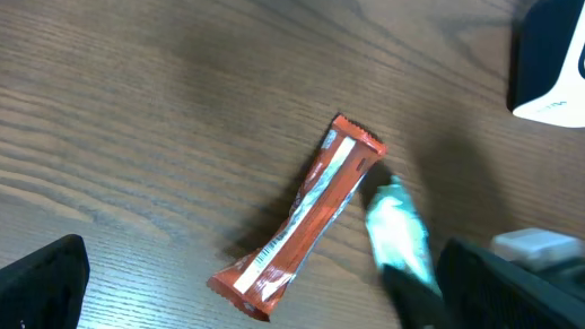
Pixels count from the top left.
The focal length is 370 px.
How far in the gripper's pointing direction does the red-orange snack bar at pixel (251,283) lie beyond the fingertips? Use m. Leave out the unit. 0.111
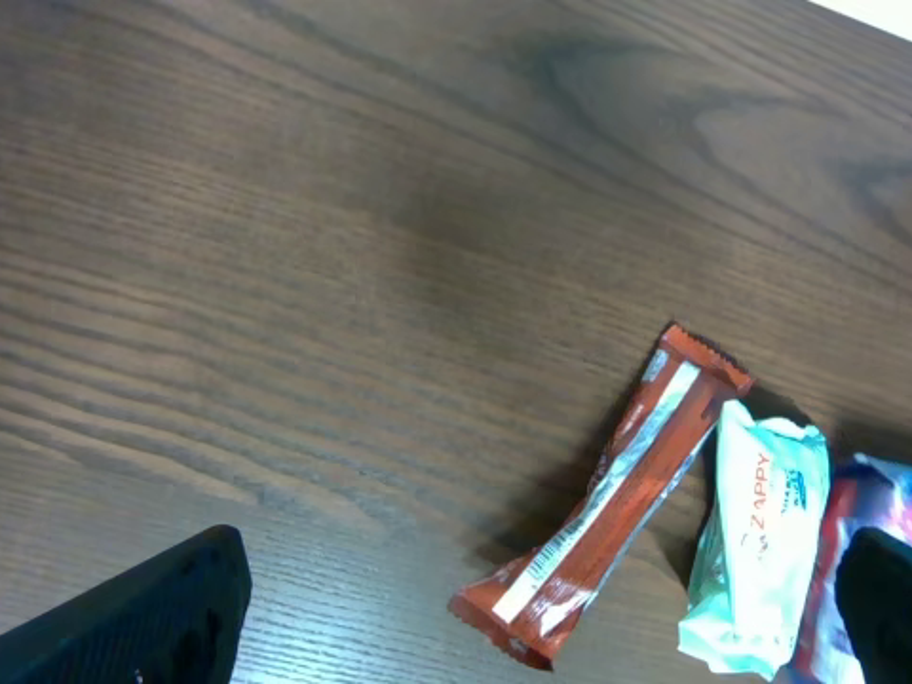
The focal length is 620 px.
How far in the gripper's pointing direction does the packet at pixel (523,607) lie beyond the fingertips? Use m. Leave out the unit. 0.109
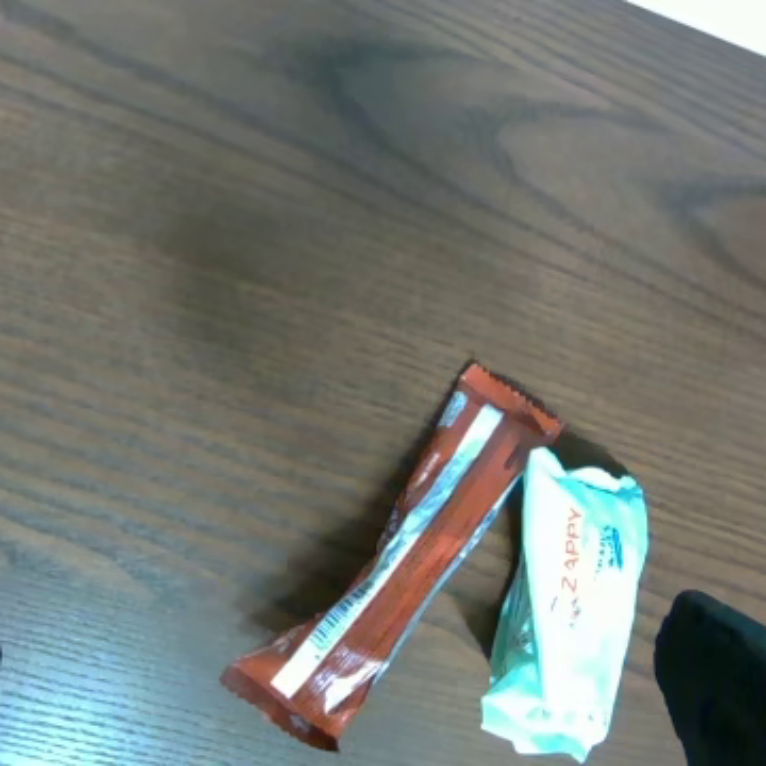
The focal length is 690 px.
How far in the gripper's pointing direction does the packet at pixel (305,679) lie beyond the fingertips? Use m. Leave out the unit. 0.109
